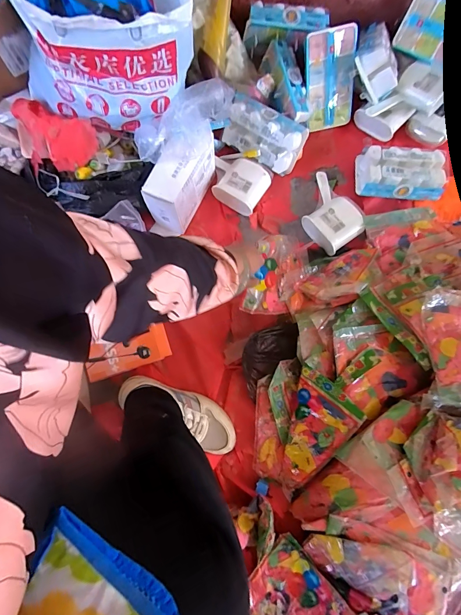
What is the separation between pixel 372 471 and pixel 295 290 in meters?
0.357

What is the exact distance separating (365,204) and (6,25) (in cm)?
75.3

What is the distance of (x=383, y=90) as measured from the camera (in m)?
0.711

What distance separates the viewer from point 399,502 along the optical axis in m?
0.555

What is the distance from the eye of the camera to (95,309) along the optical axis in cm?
23.9

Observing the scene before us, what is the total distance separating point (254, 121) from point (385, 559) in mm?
846

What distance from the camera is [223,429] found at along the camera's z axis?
0.620 m

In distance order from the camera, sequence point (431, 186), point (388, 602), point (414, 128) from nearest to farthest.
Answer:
point (388, 602) → point (431, 186) → point (414, 128)

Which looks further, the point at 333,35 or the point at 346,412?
the point at 333,35

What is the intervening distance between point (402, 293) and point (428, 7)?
0.604 meters

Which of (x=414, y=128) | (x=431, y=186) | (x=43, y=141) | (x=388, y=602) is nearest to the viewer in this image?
(x=388, y=602)

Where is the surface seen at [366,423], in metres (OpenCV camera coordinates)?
(0.256, 0.219, 0.616)

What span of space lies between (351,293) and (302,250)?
0.144 metres

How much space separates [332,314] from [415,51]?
0.617 m

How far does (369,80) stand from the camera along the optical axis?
70.2 cm

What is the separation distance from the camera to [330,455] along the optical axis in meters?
0.594

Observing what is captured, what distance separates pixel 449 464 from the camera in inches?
21.61

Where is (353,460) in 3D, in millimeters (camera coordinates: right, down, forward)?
(220, 274, 584)

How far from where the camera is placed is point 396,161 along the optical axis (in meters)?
0.715

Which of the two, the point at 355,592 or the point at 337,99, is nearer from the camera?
the point at 355,592

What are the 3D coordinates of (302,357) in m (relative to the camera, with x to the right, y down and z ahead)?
(0.141, 0.099, 0.643)

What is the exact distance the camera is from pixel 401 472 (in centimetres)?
57.1

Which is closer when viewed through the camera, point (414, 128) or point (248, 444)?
point (248, 444)
